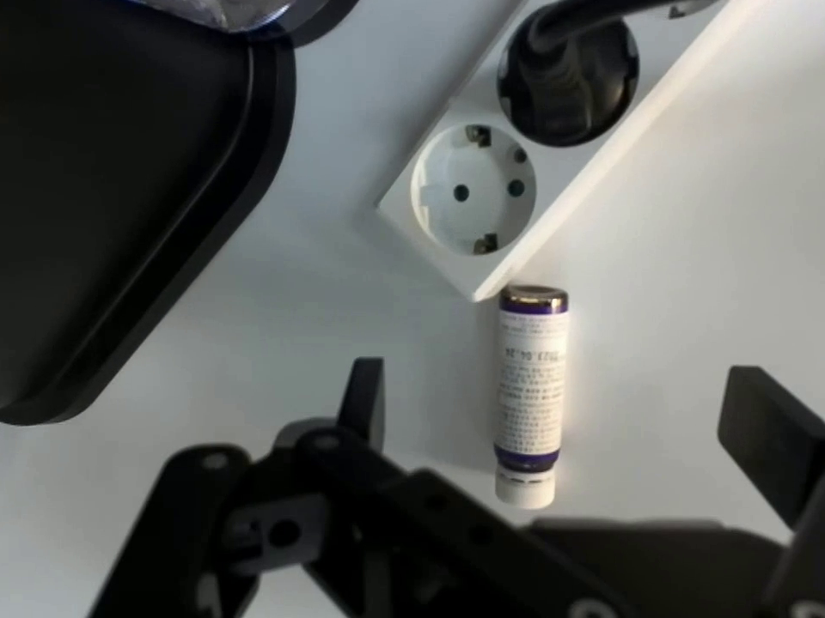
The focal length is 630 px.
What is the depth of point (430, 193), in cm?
20.4
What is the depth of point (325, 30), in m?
0.238
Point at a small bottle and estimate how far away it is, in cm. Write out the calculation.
Position in the image: (531, 385)
Edge pixels: (525, 509), (535, 286)
Span in the image = sqrt((535 - 525)^2 + (509 - 286)^2) = 223 px
Real span: about 8.0 cm
Depth = focal length * real span / span in the image = 630 * 8.0 / 223 = 22.6 cm
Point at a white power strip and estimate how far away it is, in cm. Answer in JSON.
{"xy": [478, 193], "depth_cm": 20.7}
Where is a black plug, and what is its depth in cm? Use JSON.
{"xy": [567, 81], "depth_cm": 15.0}
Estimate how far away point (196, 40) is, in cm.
22.1
